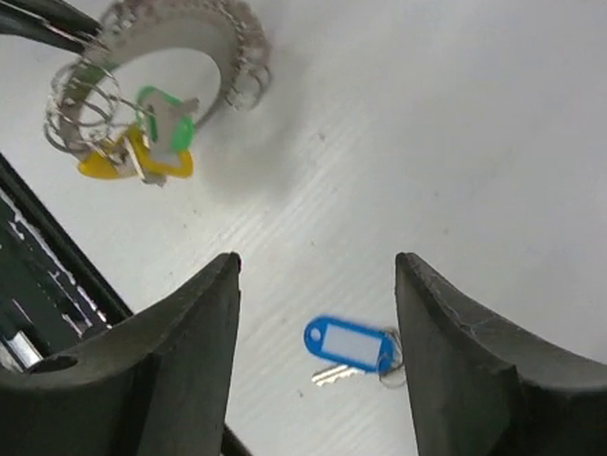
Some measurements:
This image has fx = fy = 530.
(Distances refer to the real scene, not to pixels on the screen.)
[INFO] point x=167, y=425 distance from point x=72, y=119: 14.3 cm
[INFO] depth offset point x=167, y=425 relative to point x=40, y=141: -25.3 cm
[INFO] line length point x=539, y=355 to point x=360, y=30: 24.7 cm
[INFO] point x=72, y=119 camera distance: 19.0 cm
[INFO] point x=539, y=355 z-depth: 7.8 cm
